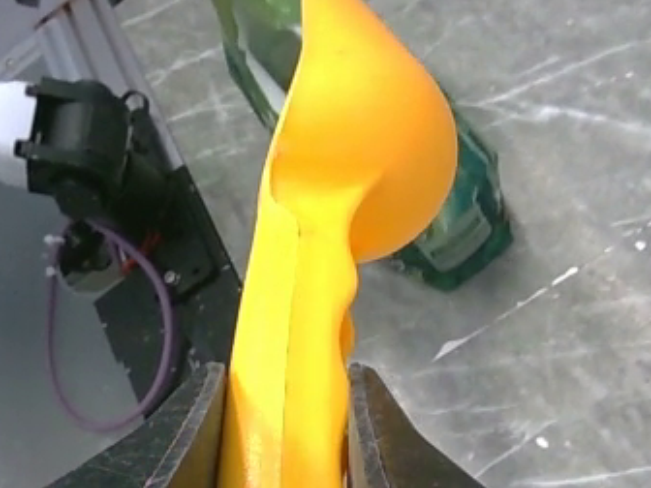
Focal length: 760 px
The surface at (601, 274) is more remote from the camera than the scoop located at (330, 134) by 324 millimeters.
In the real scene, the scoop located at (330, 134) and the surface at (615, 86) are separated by 430 millimeters, point to point.
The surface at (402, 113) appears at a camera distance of 181 millimeters.
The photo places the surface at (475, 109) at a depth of 582 millimeters.
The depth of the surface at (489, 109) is 578 millimeters.
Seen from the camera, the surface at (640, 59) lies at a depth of 544 millimeters.
